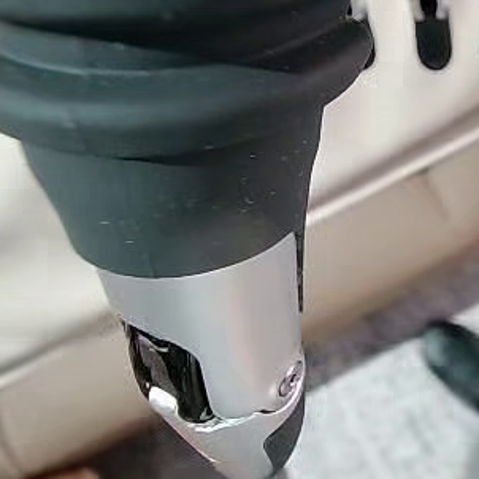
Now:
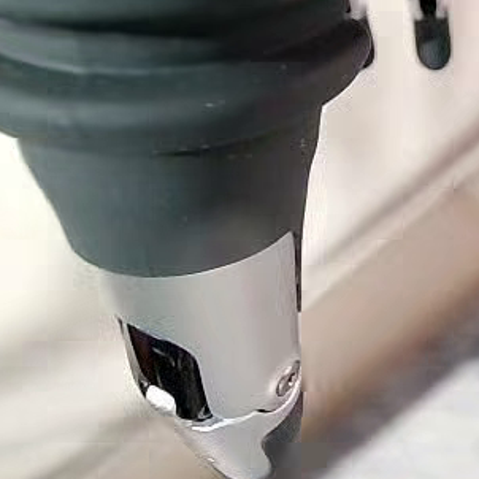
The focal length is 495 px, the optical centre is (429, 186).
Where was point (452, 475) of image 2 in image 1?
[370, 442]
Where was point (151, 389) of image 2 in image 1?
on the gripper
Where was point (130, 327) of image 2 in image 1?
on the gripper
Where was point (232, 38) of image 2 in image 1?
on the gripper
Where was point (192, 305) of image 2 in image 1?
on the gripper
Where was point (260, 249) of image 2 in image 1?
on the gripper
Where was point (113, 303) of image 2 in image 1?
on the gripper
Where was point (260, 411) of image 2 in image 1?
on the gripper
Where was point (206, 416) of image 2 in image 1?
on the gripper
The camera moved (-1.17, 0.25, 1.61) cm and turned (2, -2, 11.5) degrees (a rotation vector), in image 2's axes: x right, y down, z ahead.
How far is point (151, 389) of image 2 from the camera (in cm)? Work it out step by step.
Same point in image 1: it moves with the camera, so can't triangulate
Depth ≈ 8.0 cm
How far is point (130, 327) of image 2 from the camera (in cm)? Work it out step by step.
Same point in image 1: it moves with the camera, so can't triangulate
Depth ≈ 7.2 cm
